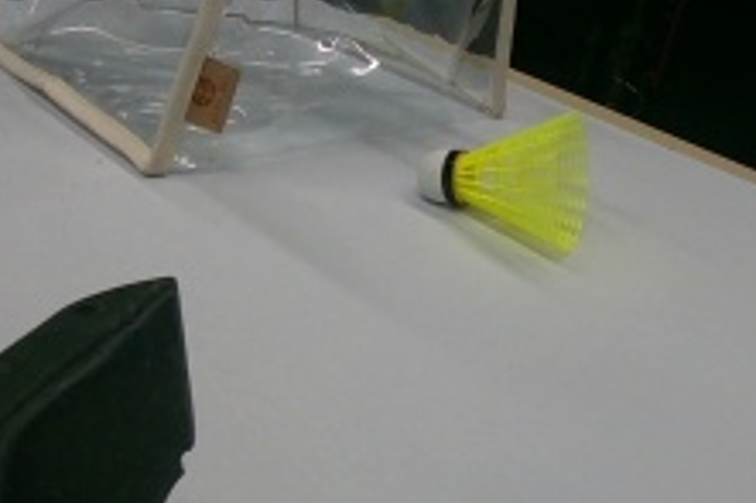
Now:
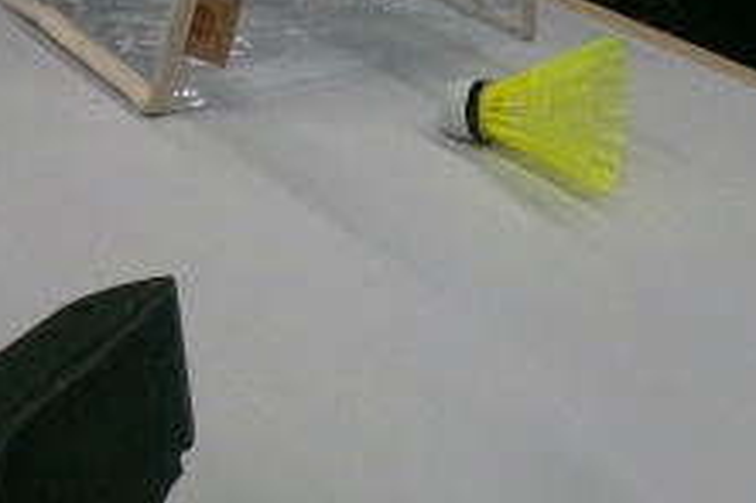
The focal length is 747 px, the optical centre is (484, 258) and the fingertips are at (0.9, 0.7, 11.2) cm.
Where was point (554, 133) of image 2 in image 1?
[522, 198]
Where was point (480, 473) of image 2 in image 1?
[456, 490]
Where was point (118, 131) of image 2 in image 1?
[119, 189]
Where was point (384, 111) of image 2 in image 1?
[366, 177]
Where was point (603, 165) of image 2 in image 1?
[567, 228]
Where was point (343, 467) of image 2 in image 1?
[330, 482]
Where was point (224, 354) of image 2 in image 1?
[219, 383]
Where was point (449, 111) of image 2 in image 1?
[426, 178]
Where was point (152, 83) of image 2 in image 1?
[153, 147]
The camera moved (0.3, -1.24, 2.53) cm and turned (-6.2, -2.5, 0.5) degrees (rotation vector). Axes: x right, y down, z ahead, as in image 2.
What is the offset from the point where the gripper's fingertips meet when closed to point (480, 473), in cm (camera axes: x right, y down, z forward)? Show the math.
Same point in image 1: (456, 490)
Lens distortion: small
With the camera's turn undone = (456, 490) rotated by (6.2, 2.5, -0.5) degrees = (491, 404)
Disparity in y = 404 - 473 = -69 px
Pixels from centre = 404 - 258 = 146 px
Depth = (focal length · move down - pixels from centre · move ahead) / disparity = (747 · (-1.24) - 146 · 2.53) / (-69) = (-926.28 - 369.38) / (-69) = -1295.66 / (-69) = 18.8 cm
Right of the camera = (x - centre x) · depth / focal length = (480 - 484) · 18.8 / 747 = -0.1 cm
Down from the camera = (y - centre y) · depth / focal length = (473 - 258) · 18.8 / 747 = 5.4 cm
From the fingertips = (right, down, depth) - fingertips = (-0.1, 5.4, 18.8) - (0.9, 0.7, 11.2) = (-1.0, 4.7, 7.6) cm
Between the fingers? no
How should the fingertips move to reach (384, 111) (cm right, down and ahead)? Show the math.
Same point in image 1: (366, 177)
Lens distortion: small
With the camera's turn undone = (366, 177) rotated by (6.2, 2.5, -0.5) degrees = (396, 96)
Disparity in y = 96 - 111 = -15 px
Pixels from centre = 96 - 258 = -162 px
Depth = (focal length · move down - pixels from centre · move ahead) / disparity = (747 · (-1.24) - (-162) · 2.53) / (-15) = (-926.28 - (-409.86)) / (-15) = -516.42 / (-15) = 34.4 cm
Right of the camera = (x - centre x) · depth / focal length = (384 - 484) · 34.4 / 747 = -4.6 cm
Down from the camera = (y - centre y) · depth / focal length = (111 - 258) · 34.4 / 747 = -6.8 cm
From the fingertips = (right, down, depth) - fingertips = (-4.6, -6.8, 34.4) - (0.9, 0.7, 11.2) = (-5.5, -7.5, 23.2) cm
Between the fingers? no
